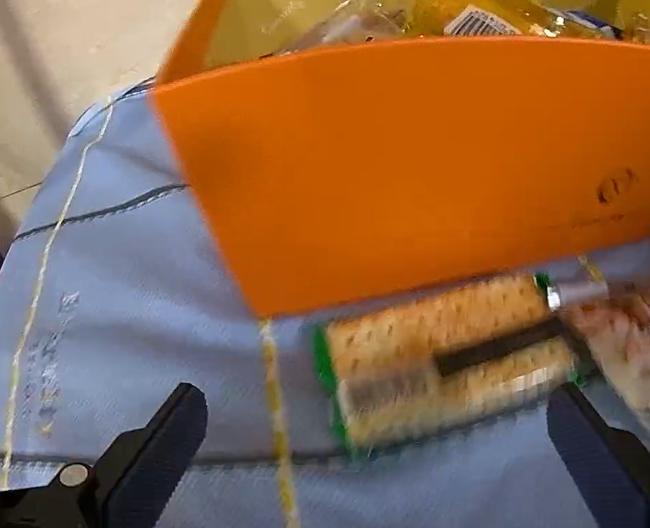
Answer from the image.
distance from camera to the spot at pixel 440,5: 7.4 in
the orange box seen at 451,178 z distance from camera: 5.1 in
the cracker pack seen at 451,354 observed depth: 5.2 in
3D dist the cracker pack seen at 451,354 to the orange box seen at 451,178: 2.3 in
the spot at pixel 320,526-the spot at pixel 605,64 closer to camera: The spot at pixel 605,64
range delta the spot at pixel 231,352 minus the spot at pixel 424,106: 2.2 in
